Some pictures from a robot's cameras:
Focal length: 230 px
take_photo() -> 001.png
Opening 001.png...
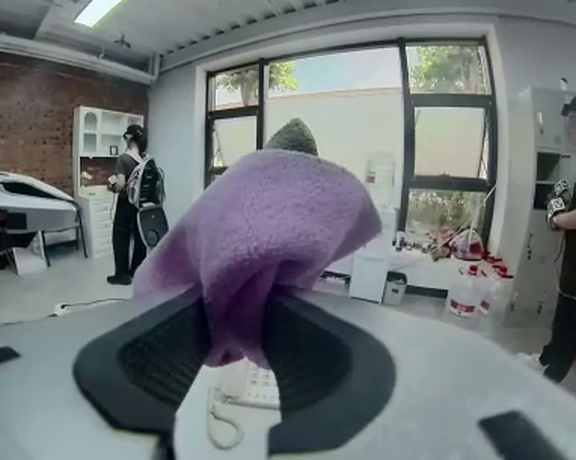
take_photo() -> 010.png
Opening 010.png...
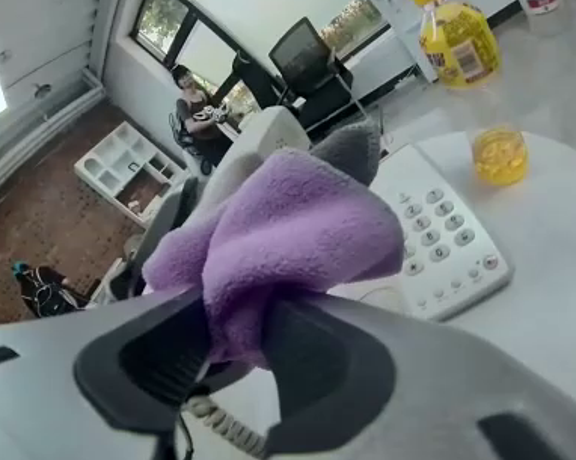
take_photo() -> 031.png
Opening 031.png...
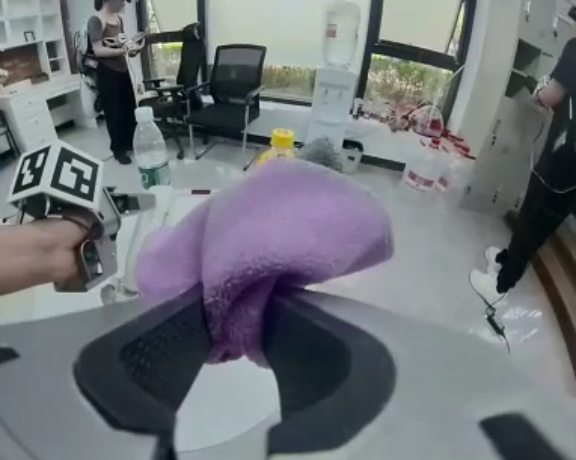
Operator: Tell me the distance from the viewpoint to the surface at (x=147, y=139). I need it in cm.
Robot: About 34 cm from the camera.
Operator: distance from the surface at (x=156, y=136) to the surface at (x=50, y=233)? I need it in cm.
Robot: approx 26 cm
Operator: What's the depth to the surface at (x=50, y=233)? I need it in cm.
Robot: 16 cm.
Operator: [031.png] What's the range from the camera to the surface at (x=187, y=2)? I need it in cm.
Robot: I'd estimate 150 cm.
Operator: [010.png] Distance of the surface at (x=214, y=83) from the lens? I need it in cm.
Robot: It's about 241 cm away.
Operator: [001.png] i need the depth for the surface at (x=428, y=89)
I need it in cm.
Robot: Its depth is about 200 cm.
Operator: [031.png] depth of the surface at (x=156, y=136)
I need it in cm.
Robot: The surface at (x=156, y=136) sits about 35 cm away.
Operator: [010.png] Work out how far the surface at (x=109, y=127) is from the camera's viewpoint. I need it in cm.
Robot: I'd estimate 254 cm.
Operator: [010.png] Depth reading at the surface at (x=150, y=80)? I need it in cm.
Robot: Maybe 214 cm.
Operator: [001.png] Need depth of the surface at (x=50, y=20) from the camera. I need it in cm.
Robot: About 83 cm.
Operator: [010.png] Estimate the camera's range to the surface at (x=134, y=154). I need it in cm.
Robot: About 266 cm.
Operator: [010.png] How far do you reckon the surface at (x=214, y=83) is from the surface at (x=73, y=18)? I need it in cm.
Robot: Around 194 cm.
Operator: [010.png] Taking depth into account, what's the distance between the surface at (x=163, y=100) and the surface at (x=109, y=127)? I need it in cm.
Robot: approx 113 cm
